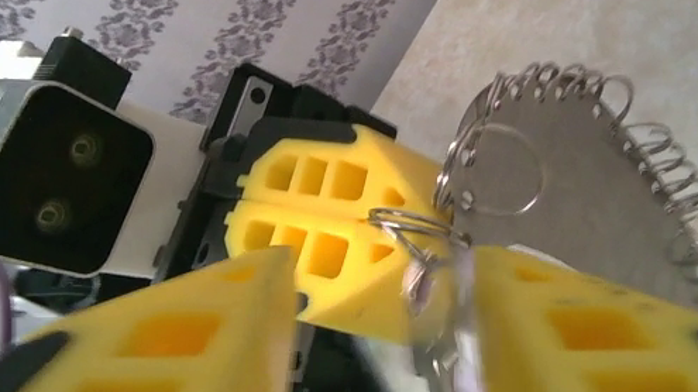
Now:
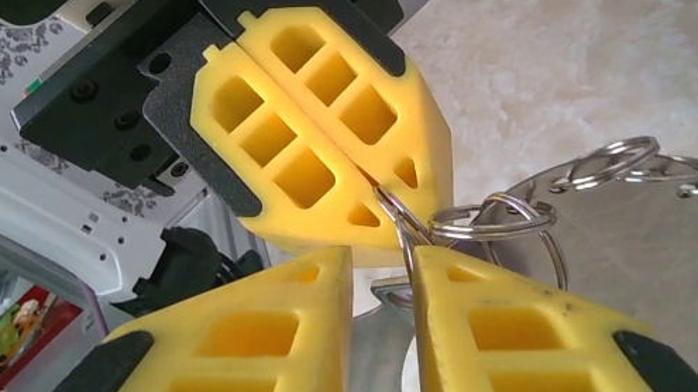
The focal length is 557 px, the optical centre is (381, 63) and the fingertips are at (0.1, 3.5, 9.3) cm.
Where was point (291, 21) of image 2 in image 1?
[271, 160]
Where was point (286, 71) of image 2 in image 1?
[281, 193]
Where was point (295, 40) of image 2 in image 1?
[279, 169]
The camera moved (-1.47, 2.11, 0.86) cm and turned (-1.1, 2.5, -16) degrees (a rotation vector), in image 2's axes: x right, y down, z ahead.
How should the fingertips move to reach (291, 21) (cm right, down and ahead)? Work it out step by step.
Same point in image 1: (271, 160)
Lens distortion: small
With the camera's turn undone = (271, 160) rotated by (1.1, -2.5, 16) degrees = (225, 112)
Parallax in y = 112 − 21 = 91 px
Pixels from centre = 112 − 63 = 49 px
Depth = (focal length × move down − pixels from centre × move ahead) ÷ parallax = (557 × 2.11 − 49 × 0.86) ÷ 91 = (1175.27 − 42.14) ÷ 91 = 1133.13 ÷ 91 = 12.5 cm
Right of the camera = (x − centre x) × depth ÷ focal length = (291 − 381) × 12.5 ÷ 557 = -2.0 cm
Down from the camera = (y − centre y) × depth ÷ focal length = (21 − 63) × 12.5 ÷ 557 = -0.9 cm
From the fingertips = (right, down, depth) − fingertips = (-2.0, -0.9, 12.5) − (0.1, 3.5, 9.3) = (-2.1, -4.4, 3.2) cm
Between the fingers? no
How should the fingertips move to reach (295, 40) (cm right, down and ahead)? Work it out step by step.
Same point in image 1: (279, 169)
Lens distortion: small
With the camera's turn undone = (279, 169) rotated by (1.1, -2.5, 16) degrees = (230, 123)
Parallax in y = 123 − 40 = 83 px
Pixels from centre = 123 − 63 = 60 px
Depth = (focal length × move down − pixels from centre × move ahead) ÷ parallax = (557 × 2.11 − 60 × 0.86) ÷ 83 = (1175.27 − 51.6) ÷ 83 = 1123.67 ÷ 83 = 13.5 cm
Right of the camera = (x − centre x) × depth ÷ focal length = (295 − 381) × 13.5 ÷ 557 = -2.1 cm
Down from the camera = (y − centre y) × depth ÷ focal length = (40 − 63) × 13.5 ÷ 557 = -0.6 cm
From the fingertips = (right, down, depth) − fingertips = (-2.1, -0.6, 13.5) − (0.1, 3.5, 9.3) = (-2.2, -4.1, 4.2) cm
Between the fingers? no
